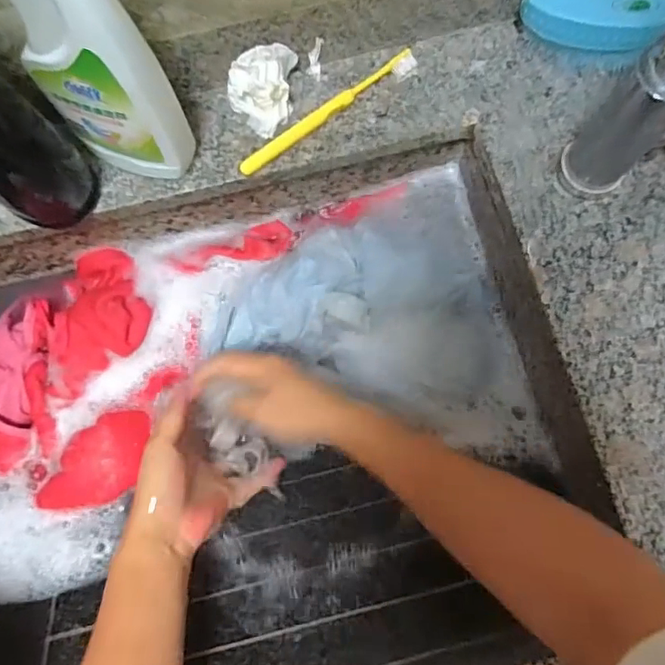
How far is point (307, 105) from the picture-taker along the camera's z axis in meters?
0.449

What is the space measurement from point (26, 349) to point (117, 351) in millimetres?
94

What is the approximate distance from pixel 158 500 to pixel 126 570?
4.9cm

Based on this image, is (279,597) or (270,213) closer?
(279,597)

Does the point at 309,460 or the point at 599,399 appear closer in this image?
the point at 599,399

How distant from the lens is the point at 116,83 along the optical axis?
331 mm

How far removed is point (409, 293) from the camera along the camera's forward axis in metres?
0.492

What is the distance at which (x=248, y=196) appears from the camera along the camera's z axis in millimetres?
484

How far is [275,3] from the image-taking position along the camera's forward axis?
15.42 inches

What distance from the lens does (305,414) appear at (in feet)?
1.274

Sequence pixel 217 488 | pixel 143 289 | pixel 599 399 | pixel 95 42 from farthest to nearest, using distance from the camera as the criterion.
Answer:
pixel 143 289 → pixel 217 488 → pixel 599 399 → pixel 95 42

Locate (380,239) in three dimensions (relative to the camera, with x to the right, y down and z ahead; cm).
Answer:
(4.6, -8.9, 50.8)

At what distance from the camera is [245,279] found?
0.522 m

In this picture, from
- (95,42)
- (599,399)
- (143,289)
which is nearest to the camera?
(95,42)

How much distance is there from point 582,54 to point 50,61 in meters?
0.414

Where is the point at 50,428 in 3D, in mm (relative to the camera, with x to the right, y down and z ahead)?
(-257, 88, 480)

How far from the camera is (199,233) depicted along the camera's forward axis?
517 mm

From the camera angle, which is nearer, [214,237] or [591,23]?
[591,23]

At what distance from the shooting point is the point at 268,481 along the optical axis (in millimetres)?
469

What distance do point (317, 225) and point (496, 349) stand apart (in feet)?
0.699

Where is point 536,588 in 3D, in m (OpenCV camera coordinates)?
(0.117, 0.147, 0.303)

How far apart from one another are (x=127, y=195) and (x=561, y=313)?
0.359 m

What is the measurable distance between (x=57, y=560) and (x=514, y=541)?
0.376 metres
